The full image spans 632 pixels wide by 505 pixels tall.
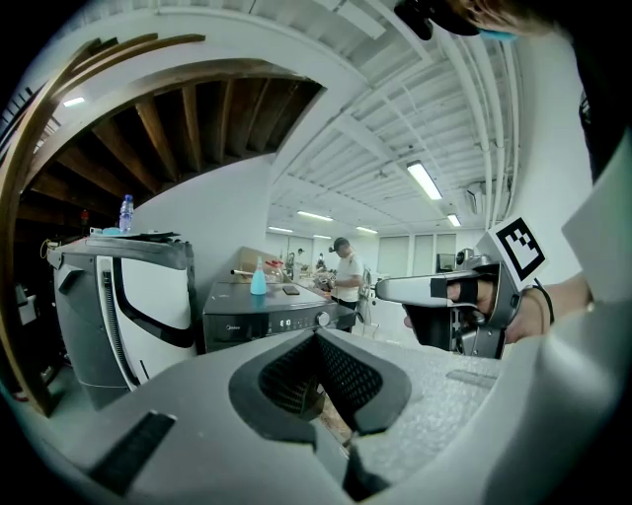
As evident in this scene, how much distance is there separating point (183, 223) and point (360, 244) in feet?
18.41

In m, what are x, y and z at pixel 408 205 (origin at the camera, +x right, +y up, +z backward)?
(2.355, 1.172, -3.310)

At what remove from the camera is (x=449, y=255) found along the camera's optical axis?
429.5 centimetres

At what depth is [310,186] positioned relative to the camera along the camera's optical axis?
309.5 cm

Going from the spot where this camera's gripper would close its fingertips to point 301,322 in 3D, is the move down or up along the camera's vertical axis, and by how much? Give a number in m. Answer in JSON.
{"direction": "down", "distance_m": 0.249}

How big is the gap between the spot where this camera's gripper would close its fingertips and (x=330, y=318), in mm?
643

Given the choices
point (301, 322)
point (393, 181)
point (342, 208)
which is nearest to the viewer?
point (301, 322)

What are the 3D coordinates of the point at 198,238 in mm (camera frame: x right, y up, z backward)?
(-1345, 161, -1476)

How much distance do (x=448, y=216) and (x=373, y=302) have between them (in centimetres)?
285.0

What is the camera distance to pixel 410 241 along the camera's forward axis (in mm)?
5076

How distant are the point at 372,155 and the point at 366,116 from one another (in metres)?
0.70

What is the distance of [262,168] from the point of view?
6.217ft

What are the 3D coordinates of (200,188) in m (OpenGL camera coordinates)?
(-1.345, 0.749, -1.433)

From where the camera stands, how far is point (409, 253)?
16.584ft

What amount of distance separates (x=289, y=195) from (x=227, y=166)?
88.52 inches

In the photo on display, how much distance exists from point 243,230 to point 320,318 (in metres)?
1.63

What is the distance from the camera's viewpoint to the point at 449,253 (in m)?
4.29

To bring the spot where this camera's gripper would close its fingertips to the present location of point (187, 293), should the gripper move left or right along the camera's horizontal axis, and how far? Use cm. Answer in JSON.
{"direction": "left", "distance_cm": 66.9}

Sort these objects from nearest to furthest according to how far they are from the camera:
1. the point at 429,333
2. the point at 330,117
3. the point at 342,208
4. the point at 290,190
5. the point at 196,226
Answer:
the point at 429,333 → the point at 330,117 → the point at 196,226 → the point at 290,190 → the point at 342,208

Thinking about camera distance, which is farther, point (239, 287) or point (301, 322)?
point (239, 287)

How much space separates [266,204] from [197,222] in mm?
948

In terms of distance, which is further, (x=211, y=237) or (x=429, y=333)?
(x=211, y=237)

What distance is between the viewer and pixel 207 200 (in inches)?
59.11

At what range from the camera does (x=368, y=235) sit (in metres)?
5.78

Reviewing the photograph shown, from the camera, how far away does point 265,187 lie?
1.97 metres

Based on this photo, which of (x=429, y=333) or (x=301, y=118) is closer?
(x=429, y=333)

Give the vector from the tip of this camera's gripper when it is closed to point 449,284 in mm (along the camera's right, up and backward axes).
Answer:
(120, 23, -1)
